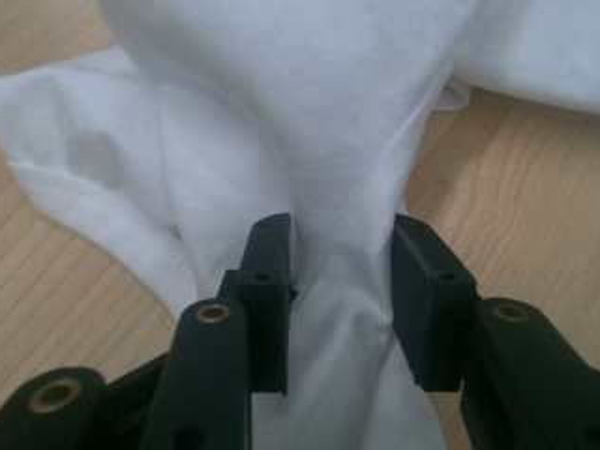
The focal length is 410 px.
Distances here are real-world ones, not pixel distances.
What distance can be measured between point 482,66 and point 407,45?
0.140 feet

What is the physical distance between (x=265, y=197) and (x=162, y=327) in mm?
47

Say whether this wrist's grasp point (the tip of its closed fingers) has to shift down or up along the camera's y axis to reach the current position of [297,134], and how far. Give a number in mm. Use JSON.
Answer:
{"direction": "up", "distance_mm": 29}

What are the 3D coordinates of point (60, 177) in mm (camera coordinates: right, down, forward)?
(-79, -16, 133)

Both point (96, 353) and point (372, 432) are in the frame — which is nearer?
point (372, 432)

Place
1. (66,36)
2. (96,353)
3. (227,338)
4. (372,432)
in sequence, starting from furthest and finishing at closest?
1. (66,36)
2. (96,353)
3. (372,432)
4. (227,338)

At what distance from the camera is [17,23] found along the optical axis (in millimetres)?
186

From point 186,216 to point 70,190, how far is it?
0.157 feet

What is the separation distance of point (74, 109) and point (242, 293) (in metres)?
0.097

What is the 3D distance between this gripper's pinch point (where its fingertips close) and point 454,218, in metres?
0.040

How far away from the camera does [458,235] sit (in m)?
0.120

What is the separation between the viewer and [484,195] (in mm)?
124

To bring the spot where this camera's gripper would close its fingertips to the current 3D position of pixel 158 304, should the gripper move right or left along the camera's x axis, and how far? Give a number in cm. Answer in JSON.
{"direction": "left", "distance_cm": 5.0}

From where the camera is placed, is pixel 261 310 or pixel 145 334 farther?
pixel 145 334

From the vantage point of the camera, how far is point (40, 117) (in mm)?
135

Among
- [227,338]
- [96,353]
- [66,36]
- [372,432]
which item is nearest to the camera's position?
[227,338]

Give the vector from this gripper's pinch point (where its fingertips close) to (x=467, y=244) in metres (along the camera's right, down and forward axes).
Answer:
(0.040, -0.002, 0.005)

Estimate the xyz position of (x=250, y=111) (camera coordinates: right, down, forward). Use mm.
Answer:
(-12, -28, 101)

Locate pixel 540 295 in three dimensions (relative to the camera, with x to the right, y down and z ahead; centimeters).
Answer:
(6.5, 1.9, 11.0)

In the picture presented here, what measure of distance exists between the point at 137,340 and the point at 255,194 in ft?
0.181

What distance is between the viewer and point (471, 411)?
69mm

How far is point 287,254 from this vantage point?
3.55 inches

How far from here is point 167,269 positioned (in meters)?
0.109

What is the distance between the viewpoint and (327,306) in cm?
9.7

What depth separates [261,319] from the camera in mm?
73

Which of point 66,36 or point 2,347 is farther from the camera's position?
point 66,36

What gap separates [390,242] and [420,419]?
0.125ft
